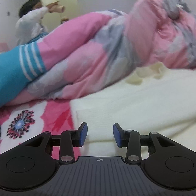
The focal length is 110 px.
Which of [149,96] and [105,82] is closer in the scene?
[149,96]

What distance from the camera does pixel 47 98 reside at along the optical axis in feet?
1.22

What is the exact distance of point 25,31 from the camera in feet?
1.86

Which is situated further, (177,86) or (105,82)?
(105,82)

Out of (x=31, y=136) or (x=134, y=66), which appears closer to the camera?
(x=31, y=136)

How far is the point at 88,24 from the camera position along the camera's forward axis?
1.235 ft

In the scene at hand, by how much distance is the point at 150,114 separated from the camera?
177mm

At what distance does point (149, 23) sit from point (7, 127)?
661 millimetres

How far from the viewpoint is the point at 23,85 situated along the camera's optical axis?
1.079 feet

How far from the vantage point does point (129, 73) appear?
0.35 meters

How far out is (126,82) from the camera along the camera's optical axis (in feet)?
1.07

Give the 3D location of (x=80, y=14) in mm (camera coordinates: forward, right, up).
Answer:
(1551, -315, 1450)

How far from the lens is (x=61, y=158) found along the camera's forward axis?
62 millimetres

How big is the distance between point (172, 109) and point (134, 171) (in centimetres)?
16.7

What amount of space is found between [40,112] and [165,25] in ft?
2.15

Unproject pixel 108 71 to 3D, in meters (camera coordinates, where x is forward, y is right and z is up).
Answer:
(0.317, 0.029, 0.077)

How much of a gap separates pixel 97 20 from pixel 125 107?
392 millimetres
